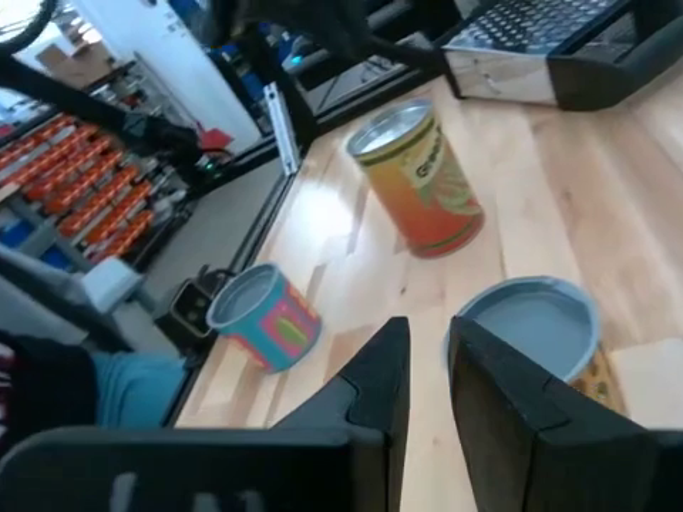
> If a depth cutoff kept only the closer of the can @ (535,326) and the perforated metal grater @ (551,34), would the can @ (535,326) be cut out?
No.
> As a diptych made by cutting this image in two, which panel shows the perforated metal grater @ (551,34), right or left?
Right.
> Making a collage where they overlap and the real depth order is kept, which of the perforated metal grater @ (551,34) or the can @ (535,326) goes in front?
The can.
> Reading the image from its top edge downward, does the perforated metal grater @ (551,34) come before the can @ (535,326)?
Yes.
